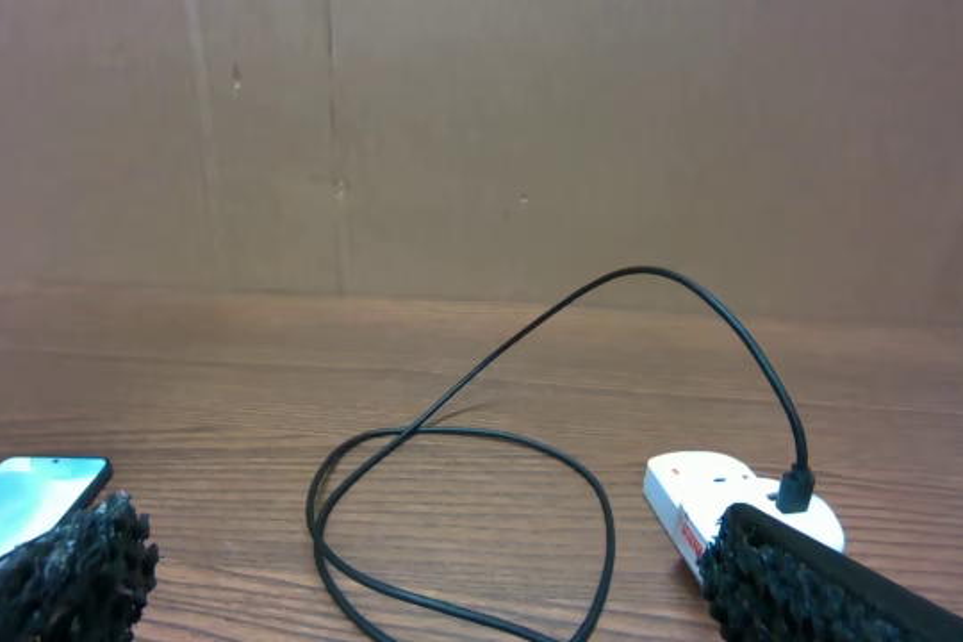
To nudge the phone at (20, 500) with the gripper, which way should the gripper head, left or right, from the camera's view?
=> left
Splitting the image down the middle, would the right piece hold more or less of the phone than the left piece?
=> less
